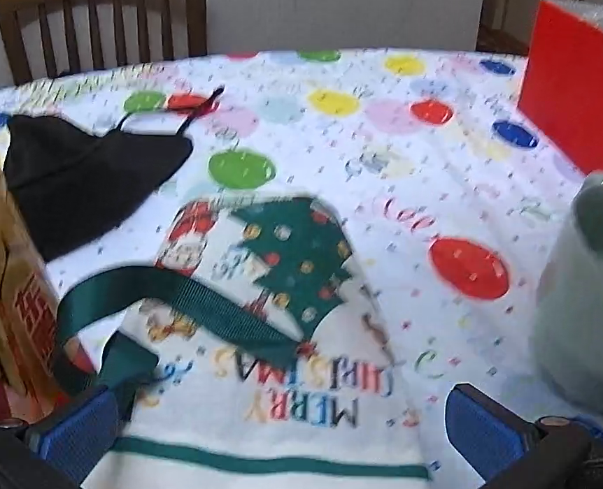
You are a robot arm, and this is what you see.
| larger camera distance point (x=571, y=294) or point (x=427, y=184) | Point (x=427, y=184) |
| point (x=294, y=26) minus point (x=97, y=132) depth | 30.6 inches |
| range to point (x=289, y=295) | 8.2 inches |
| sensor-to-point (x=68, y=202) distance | 10.7 inches |
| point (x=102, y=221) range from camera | 11.4 inches |
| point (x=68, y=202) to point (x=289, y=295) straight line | 5.8 inches |
